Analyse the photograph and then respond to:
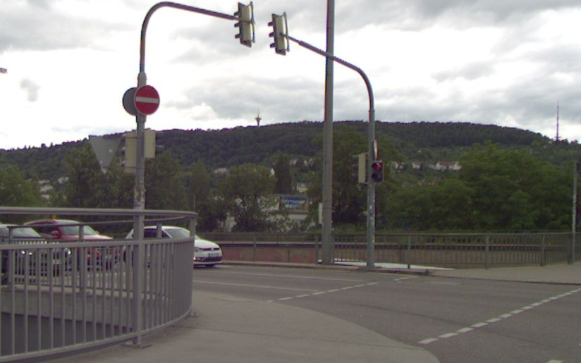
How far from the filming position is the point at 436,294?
48.9ft

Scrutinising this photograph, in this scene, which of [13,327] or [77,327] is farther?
[13,327]

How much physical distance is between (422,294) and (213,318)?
23.7ft

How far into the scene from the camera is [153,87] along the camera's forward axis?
14099 millimetres

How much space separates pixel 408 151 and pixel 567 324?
2716 inches

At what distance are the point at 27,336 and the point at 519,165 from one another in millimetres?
59672

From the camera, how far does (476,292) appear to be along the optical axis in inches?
658

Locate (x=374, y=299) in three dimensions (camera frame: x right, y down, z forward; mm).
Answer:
(1542, 2186, 13962)

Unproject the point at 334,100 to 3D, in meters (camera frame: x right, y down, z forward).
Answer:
(1.31, -2.51, 23.56)

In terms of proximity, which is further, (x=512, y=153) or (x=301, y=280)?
(x=512, y=153)

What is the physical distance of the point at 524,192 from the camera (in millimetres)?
65640

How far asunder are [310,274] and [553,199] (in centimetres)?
5068

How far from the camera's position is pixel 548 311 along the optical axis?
1305cm

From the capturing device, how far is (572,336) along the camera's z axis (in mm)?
10273

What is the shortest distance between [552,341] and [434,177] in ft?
206

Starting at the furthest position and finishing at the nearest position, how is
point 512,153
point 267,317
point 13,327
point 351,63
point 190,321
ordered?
point 512,153, point 351,63, point 13,327, point 267,317, point 190,321

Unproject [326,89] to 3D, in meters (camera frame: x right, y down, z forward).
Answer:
(1.06, -2.84, 23.49)

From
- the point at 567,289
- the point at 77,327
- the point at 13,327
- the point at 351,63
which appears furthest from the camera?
the point at 351,63

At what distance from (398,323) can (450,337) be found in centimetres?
133

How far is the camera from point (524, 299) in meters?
14.5

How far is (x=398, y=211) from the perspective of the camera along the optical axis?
69182 mm

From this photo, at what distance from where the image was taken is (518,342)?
951cm

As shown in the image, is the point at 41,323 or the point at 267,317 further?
the point at 41,323
